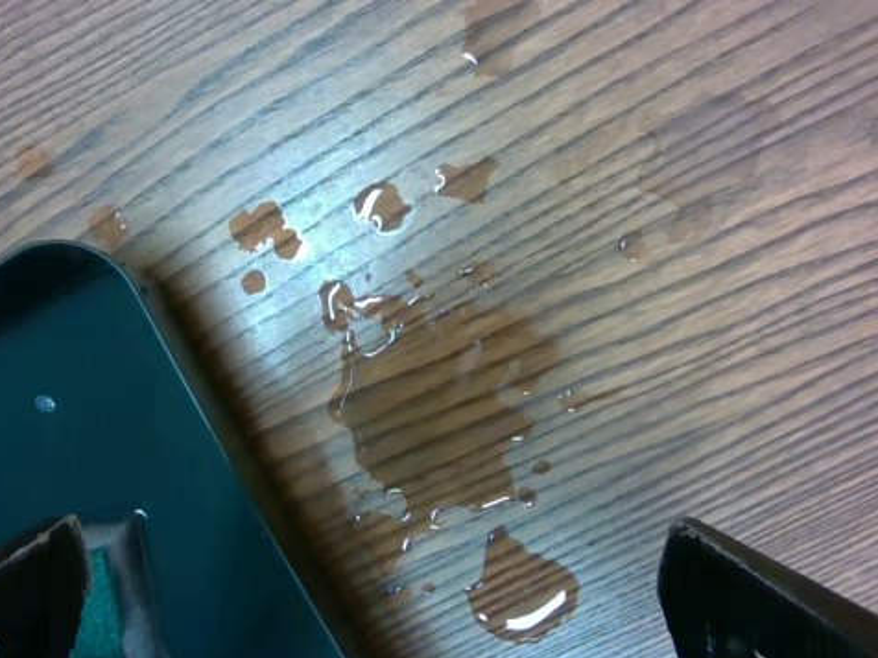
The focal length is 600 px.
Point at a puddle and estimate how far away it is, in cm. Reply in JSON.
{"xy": [521, 598], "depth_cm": 21.6}
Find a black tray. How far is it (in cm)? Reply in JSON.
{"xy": [21, 413], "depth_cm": 21.2}
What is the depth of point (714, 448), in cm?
20.9
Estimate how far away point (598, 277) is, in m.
0.204
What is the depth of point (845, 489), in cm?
20.8
